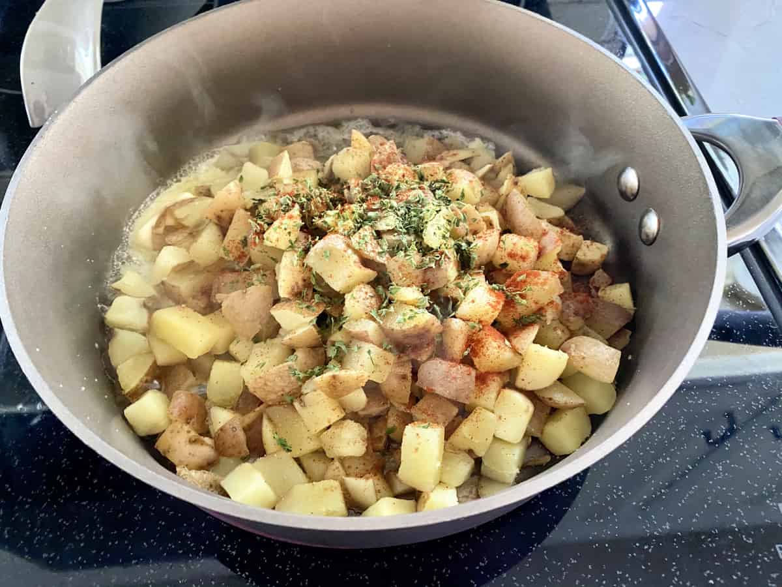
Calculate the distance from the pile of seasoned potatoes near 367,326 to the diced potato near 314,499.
Around 7.4cm.

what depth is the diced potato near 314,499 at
Around 34.0cm.

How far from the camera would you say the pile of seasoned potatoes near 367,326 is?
Around 36.6cm.

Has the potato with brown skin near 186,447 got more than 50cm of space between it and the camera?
Nope.

